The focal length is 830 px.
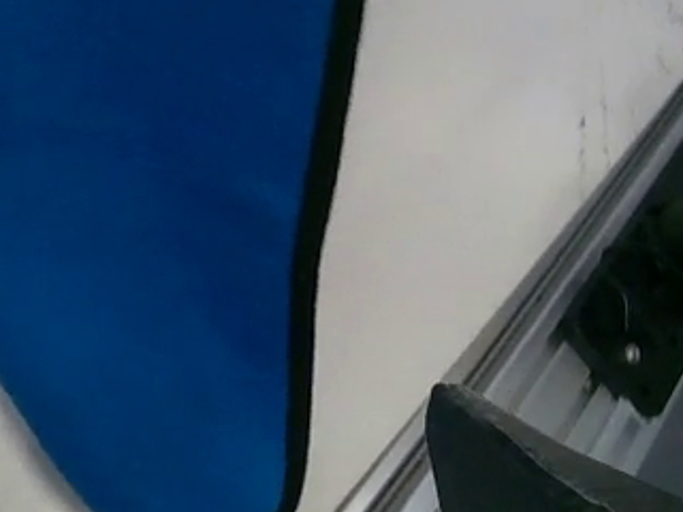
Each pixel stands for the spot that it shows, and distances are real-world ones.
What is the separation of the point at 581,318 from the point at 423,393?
0.341 ft

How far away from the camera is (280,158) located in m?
0.27

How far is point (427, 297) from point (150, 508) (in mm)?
171

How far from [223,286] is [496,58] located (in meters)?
0.26

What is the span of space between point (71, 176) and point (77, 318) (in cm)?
5.2

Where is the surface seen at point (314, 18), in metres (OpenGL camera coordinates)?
(-0.008, 0.067, -0.235)

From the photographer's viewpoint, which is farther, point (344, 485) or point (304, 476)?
point (344, 485)

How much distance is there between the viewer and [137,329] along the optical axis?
30.0cm

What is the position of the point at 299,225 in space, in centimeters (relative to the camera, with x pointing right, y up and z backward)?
(-1.5, 1.0, -28.0)

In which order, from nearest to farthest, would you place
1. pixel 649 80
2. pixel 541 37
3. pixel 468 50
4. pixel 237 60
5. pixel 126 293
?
pixel 237 60 < pixel 126 293 < pixel 468 50 < pixel 541 37 < pixel 649 80

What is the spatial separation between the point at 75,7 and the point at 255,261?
104 mm

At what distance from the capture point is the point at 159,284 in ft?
0.98

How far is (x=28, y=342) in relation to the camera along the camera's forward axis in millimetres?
284

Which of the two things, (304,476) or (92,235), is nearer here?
(92,235)

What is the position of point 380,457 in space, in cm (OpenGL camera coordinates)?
(1.6, -8.7, -36.3)

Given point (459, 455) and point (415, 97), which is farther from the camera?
point (415, 97)

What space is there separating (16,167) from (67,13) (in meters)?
0.06

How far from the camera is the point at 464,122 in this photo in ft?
1.49

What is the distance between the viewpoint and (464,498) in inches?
5.19

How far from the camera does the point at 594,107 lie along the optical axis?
0.52 m

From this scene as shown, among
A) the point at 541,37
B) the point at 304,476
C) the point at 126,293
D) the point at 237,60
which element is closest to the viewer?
the point at 237,60

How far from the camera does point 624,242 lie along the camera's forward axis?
18.54 inches

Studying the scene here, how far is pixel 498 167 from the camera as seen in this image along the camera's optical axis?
0.46 m
